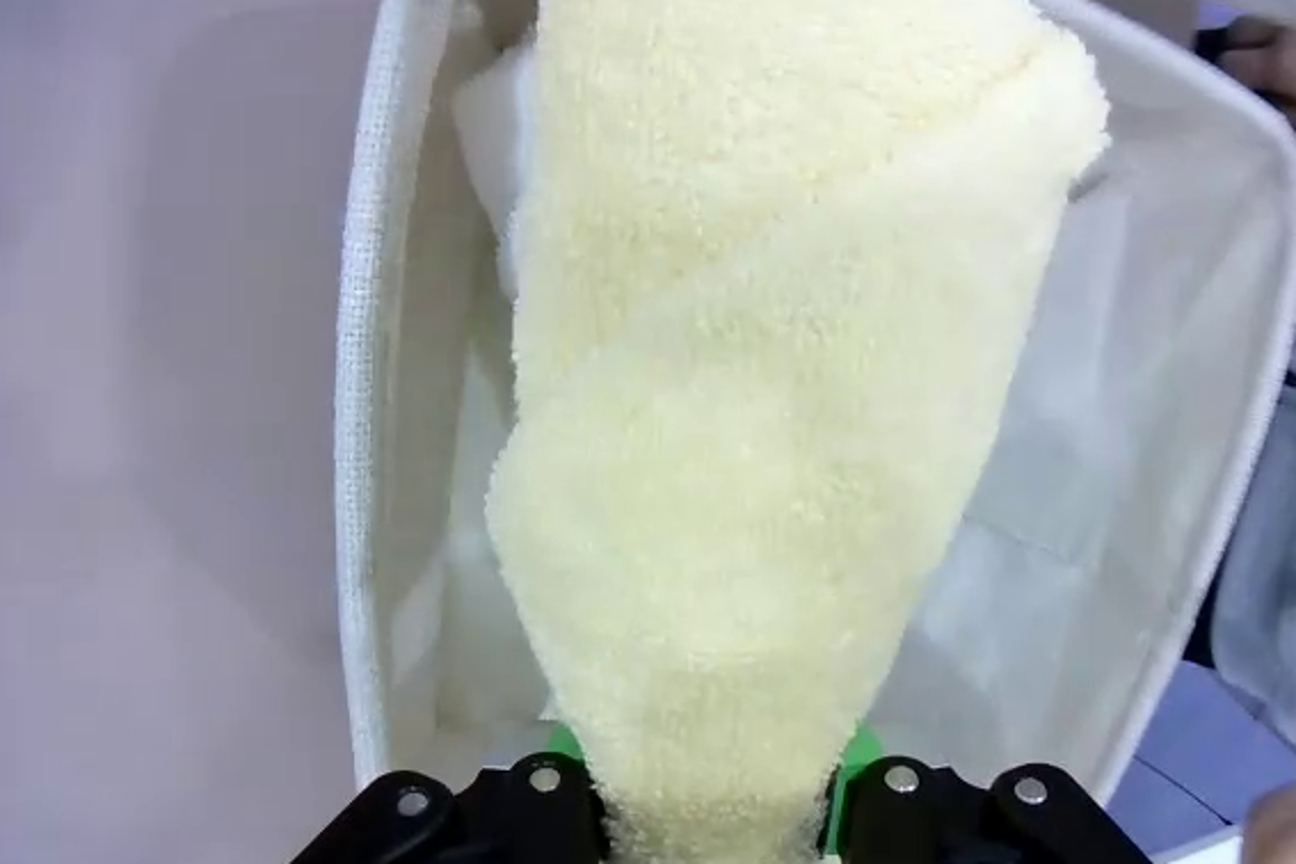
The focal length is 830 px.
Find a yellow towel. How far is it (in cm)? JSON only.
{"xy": [814, 140], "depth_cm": 8.3}
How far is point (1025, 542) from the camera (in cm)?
28.2
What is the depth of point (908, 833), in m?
0.099
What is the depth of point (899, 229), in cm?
8.5
